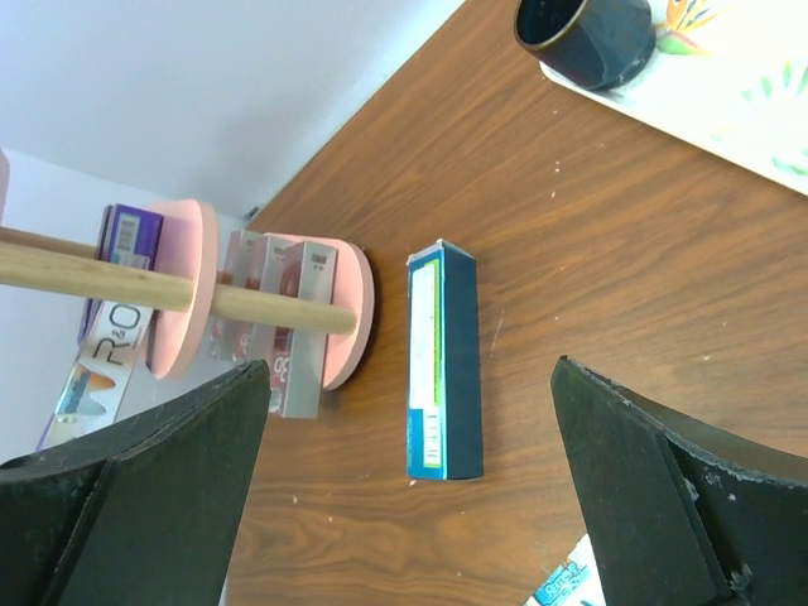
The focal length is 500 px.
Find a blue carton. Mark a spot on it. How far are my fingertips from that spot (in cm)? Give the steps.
Where the fingertips would meet: pixel (409, 370), depth ≈ 14.9 cm
Blue carton: pixel (445, 417), depth ≈ 38.2 cm
Forward = object depth - fingertip depth = 38.2 - 14.9 = 23.3 cm
Right of the fingertips ≈ 2.5 cm
Down from the fingertips ≈ 6.4 cm
Total distance = √(forward² + right² + down²) = √(23.3² + 2.5² + 6.4²) = 24.3 cm
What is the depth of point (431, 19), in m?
0.56
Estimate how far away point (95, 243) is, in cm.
79.4
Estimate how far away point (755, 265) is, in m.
0.27
